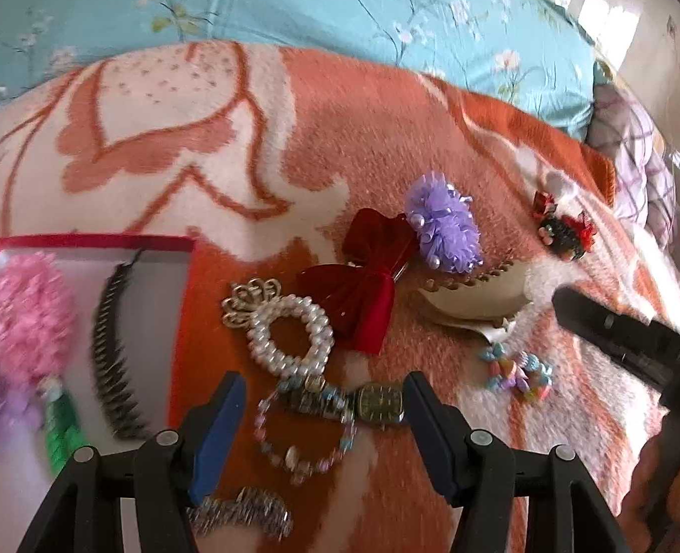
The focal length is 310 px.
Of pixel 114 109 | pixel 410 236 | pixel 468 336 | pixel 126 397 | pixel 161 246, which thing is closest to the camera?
pixel 126 397

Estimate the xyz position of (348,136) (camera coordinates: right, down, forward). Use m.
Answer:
(0.011, -0.158, 0.323)

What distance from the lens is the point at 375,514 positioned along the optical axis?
134mm

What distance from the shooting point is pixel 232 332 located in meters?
0.20

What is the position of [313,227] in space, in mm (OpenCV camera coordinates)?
(-23, -42, 265)

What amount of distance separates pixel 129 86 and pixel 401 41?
15.50 inches

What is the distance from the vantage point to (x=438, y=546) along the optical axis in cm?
11.6

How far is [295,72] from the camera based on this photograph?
0.32 meters

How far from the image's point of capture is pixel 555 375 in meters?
0.20

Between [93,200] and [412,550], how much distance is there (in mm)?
361

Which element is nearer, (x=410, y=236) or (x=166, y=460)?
(x=166, y=460)

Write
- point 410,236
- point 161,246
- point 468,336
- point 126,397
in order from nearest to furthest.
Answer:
1. point 126,397
2. point 161,246
3. point 468,336
4. point 410,236

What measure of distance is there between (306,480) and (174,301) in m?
0.14

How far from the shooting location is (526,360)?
0.19 m

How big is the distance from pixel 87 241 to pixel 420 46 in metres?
0.51

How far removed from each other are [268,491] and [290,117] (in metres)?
0.36

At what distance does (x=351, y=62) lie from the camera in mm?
347

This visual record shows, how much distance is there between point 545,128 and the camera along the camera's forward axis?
1.518ft

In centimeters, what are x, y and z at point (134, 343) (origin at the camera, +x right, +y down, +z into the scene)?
(-12.9, 4.0, 15.9)

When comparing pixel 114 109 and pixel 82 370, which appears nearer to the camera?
pixel 82 370

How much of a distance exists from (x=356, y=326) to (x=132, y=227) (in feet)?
0.64

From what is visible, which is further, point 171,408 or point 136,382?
point 136,382

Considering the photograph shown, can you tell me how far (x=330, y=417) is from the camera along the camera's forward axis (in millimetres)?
173
